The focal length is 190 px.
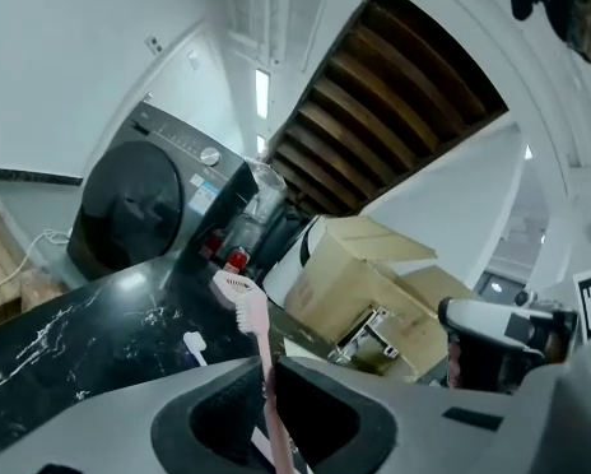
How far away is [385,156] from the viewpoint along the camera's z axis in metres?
1.809

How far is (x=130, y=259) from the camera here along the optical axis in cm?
56.1

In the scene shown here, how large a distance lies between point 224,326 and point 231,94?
3.649 metres

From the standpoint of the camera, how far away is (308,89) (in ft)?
4.987

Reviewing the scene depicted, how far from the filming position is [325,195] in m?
2.485

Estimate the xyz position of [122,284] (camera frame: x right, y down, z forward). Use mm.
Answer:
(-205, 53, 170)

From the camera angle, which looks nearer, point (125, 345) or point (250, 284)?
point (125, 345)

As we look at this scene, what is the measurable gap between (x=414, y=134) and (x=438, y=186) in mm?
488

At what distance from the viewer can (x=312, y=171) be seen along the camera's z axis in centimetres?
224.2

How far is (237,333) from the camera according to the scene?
26.1cm

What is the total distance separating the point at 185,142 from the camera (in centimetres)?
59.6

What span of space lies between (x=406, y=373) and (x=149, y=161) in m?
1.090

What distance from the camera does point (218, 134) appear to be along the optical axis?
126.04 inches

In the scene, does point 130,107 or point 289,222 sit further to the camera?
point 289,222

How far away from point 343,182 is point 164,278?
2261 mm

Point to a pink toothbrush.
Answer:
(283, 458)

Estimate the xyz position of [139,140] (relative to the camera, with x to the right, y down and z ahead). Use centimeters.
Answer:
(-56.2, -38.3, 54.8)

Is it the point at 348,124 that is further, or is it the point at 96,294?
the point at 348,124
